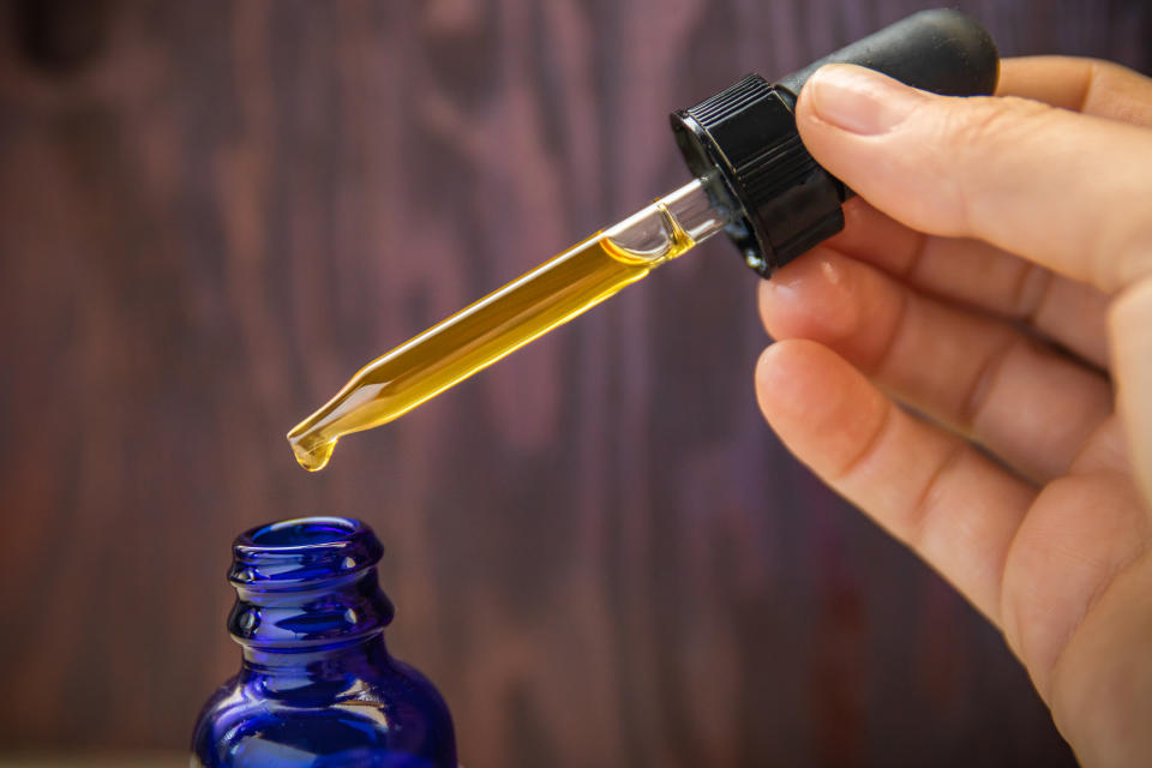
The depth of the bottle mouth opening @ (x=303, y=552) is 0.136 m.
The ribbed bottle neck @ (x=306, y=588) has a depth from the camera of 0.136 m.
Measured along its longest side, the ribbed black cap @ (x=777, y=149) is about 0.040 m.
Width-wise, the ribbed black cap @ (x=777, y=149) comes in at 0.019 m.
The bottle mouth opening @ (x=303, y=552) lies at a distance from the glass dropper pipette @ (x=672, y=226) of about 0.065 m.
